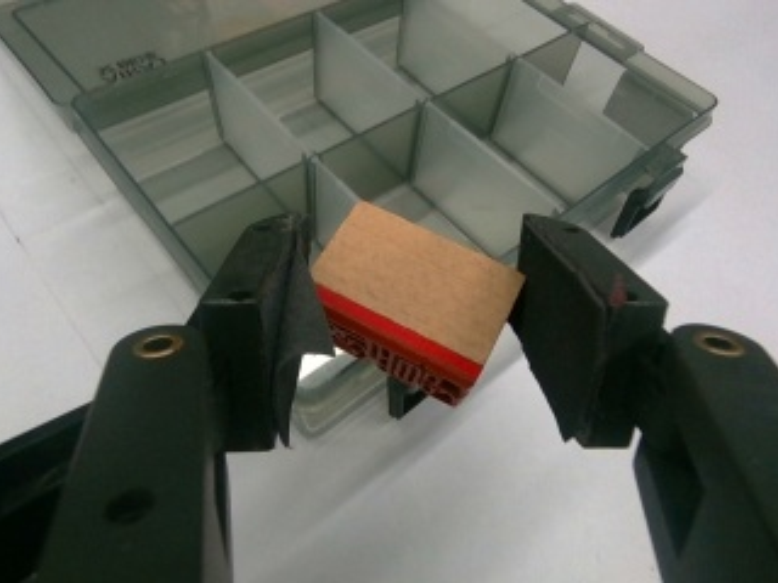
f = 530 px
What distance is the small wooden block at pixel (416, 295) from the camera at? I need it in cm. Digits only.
10.0
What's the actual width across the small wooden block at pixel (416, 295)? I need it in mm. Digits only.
36
